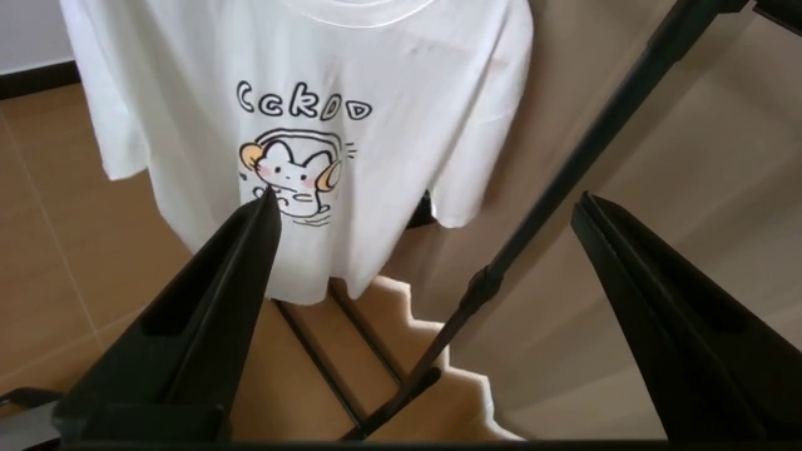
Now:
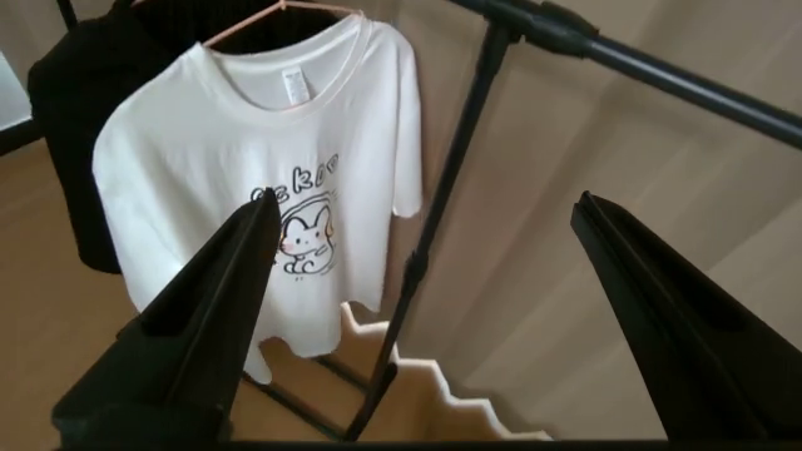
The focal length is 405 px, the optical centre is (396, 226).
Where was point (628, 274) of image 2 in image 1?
on the gripper
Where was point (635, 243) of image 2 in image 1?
on the gripper
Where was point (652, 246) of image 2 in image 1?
on the gripper
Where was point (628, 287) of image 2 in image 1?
on the gripper
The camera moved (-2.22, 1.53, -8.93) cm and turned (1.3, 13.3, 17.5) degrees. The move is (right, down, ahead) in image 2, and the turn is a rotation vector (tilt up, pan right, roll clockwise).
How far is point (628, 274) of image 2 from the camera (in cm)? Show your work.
Match in image 1: it moves with the camera, so can't triangulate
Depth ≈ 10.9 cm
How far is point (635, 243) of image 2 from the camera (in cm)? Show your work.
Match in image 1: it moves with the camera, so can't triangulate
Depth ≈ 11.0 cm
